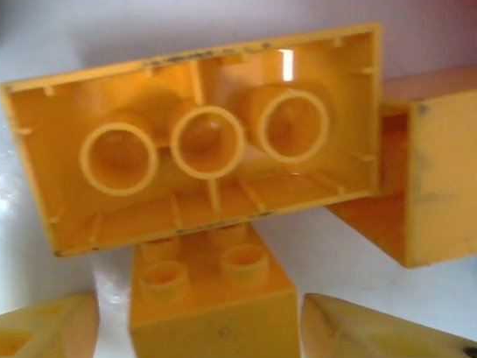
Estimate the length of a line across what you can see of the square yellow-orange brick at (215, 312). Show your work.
Physical size: about 3.1 cm
Edges: (130, 317), (297, 308)
Size in the image = sqrt((297 - 130)^2 + (317 - 308)^2) = 167 px
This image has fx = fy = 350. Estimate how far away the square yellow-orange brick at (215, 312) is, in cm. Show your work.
Depth = focal length * physical size / size in the image = 350 * 3.1 / 167 = 6.5 cm
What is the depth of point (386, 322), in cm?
7.4
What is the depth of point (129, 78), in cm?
6.7
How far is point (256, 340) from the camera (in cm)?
6.6
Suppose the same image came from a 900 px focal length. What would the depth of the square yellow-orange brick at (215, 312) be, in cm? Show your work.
Depth = focal length * physical size / size in the image = 900 * 3.1 / 167 = 16.7 cm
